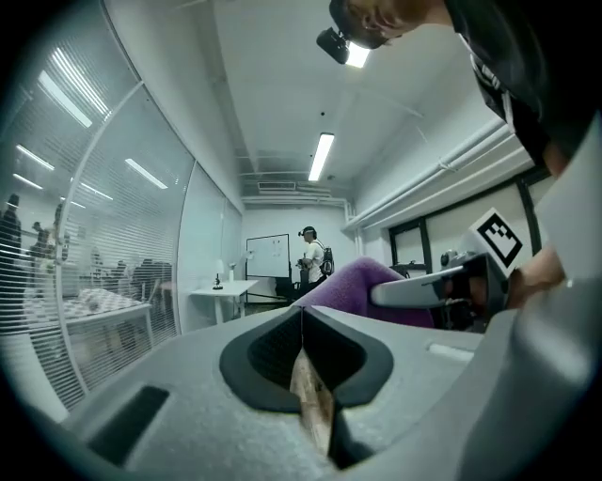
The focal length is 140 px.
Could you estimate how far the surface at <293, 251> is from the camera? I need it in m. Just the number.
3.83
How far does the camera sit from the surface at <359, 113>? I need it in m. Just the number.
1.86
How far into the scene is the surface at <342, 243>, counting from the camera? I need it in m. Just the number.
4.10
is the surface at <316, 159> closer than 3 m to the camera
yep
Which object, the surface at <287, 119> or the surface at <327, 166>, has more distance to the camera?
surface at <327, 166>
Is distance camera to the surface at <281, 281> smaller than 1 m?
nope
